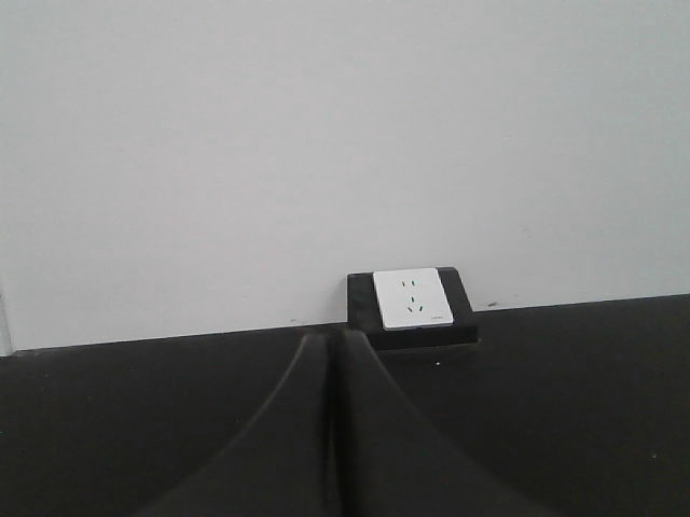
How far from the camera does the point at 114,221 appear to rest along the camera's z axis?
650 millimetres

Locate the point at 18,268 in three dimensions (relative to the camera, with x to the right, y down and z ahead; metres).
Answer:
(-0.384, 0.038, 0.651)

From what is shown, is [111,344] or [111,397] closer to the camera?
[111,397]

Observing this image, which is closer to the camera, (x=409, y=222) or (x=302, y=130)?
(x=302, y=130)

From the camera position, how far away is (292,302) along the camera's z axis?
70.7 cm

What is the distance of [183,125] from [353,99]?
203mm

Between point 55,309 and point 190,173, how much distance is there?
0.24 metres

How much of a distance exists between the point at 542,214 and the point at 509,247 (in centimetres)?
6.1

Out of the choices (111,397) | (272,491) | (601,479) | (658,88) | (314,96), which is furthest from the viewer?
(658,88)

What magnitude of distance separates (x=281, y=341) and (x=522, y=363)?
0.932ft

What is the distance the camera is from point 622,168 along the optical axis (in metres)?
0.71

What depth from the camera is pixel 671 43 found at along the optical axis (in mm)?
663

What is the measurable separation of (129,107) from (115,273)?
0.674ft

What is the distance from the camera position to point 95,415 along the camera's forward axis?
1.723ft

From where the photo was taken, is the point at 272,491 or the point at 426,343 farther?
the point at 426,343

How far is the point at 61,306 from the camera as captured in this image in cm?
67.0

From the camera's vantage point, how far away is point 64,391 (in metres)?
0.57

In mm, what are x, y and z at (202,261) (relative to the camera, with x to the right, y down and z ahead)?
(-168, 31, 677)

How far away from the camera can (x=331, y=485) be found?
406mm

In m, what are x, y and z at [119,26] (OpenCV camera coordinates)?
(-0.238, -0.234, 0.591)

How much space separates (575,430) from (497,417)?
0.07m

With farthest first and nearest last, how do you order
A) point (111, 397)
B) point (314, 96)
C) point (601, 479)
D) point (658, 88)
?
point (658, 88), point (314, 96), point (111, 397), point (601, 479)

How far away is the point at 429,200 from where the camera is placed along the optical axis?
690 mm
